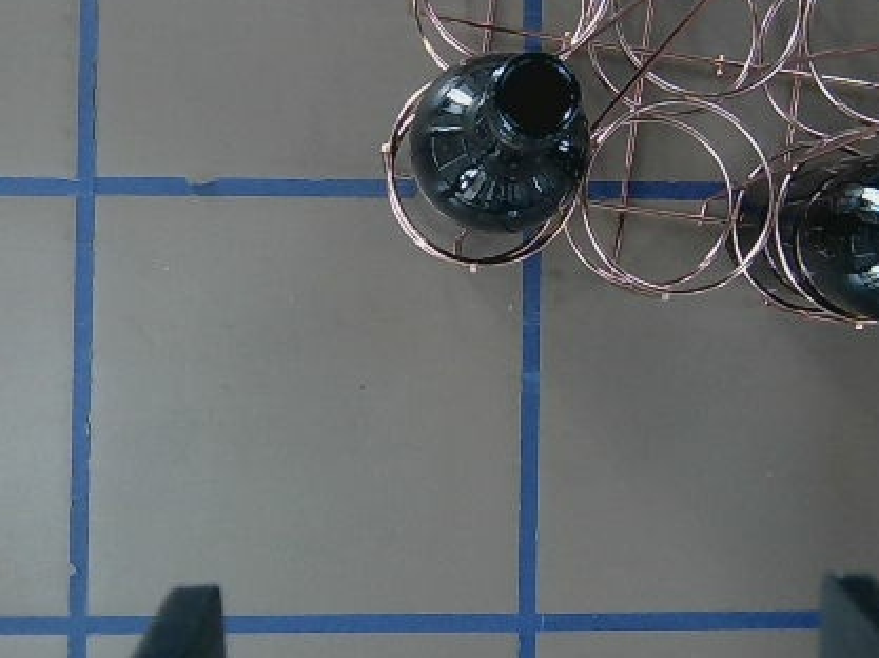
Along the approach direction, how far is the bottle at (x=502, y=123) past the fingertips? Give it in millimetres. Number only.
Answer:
132
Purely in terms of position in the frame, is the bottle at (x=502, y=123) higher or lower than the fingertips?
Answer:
higher
